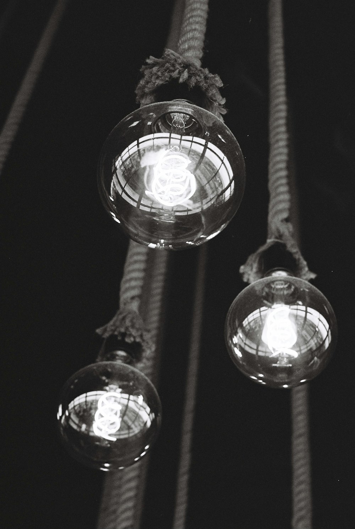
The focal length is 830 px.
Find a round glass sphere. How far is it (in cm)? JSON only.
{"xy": [171, 175], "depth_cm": 69.4}
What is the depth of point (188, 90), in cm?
74.1
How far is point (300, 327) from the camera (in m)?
0.837
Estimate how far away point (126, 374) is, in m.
0.891
